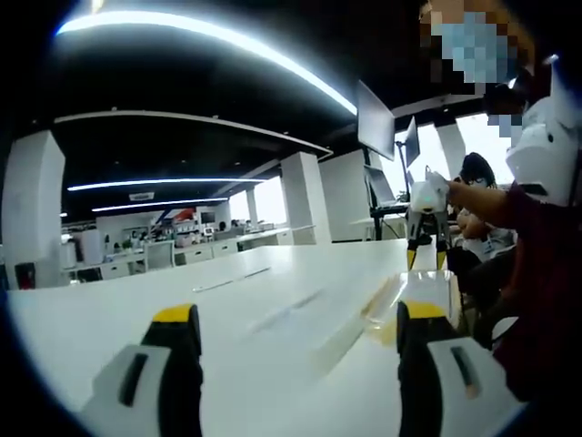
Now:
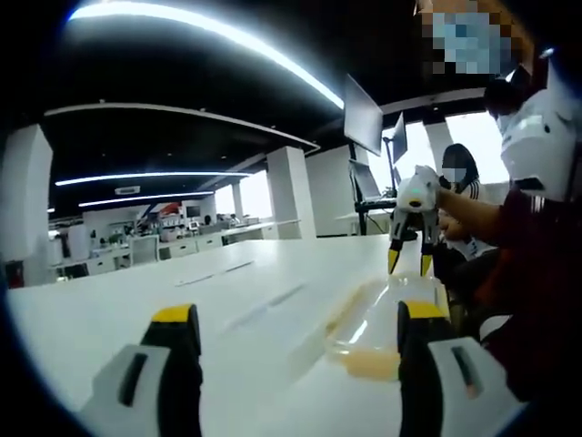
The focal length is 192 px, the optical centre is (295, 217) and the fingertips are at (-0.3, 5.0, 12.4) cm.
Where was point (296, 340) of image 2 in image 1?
[318, 342]
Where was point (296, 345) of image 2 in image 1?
[320, 347]
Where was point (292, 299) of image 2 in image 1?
[313, 303]
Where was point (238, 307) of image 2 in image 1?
[259, 311]
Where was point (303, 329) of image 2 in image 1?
[325, 331]
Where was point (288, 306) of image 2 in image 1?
[310, 309]
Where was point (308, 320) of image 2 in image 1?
[329, 323]
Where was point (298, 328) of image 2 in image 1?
[320, 330]
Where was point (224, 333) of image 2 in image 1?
[246, 336]
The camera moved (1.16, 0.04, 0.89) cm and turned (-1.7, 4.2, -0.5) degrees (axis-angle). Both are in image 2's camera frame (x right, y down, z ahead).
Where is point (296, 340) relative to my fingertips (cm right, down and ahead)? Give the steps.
In image 1: (318, 342)
Lens distortion: too large to triangulate
Depth ≈ 21.0 cm
Right of the camera ≈ 0.1 cm
Down from the camera ≈ 15.9 cm
From the fingertips = (right, down, depth) - fingertips = (0.1, 15.9, 21.0) - (-0.3, 5.0, 12.4) = (0.4, 10.9, 8.6) cm
Between the fingers? no
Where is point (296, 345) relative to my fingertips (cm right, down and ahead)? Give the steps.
In image 1: (320, 347)
Lens distortion: too large to triangulate
Depth ≈ 20.0 cm
Right of the camera ≈ 0.2 cm
Down from the camera ≈ 15.9 cm
From the fingertips = (right, down, depth) - fingertips = (0.2, 15.9, 20.0) - (-0.3, 5.0, 12.4) = (0.5, 10.9, 7.6) cm
Between the fingers? no
